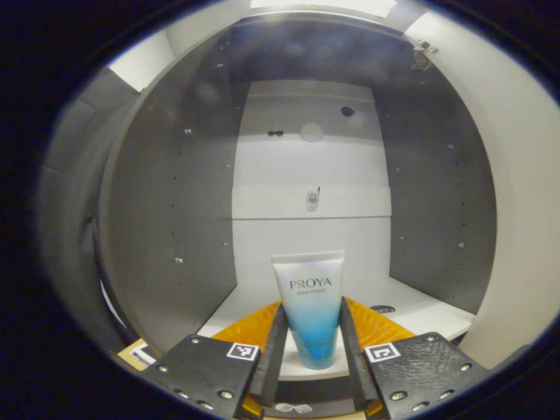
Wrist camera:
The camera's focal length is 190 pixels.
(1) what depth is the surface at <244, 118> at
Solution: 447 millimeters
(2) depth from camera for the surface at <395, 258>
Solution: 373 millimeters
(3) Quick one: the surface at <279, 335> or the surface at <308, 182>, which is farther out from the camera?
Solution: the surface at <308, 182>
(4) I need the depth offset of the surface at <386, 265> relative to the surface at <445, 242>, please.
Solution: 186 millimeters
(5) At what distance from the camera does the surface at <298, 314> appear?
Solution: 103 millimeters
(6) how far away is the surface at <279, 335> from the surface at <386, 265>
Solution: 420 millimeters
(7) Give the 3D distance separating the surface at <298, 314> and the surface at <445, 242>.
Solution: 281 millimeters
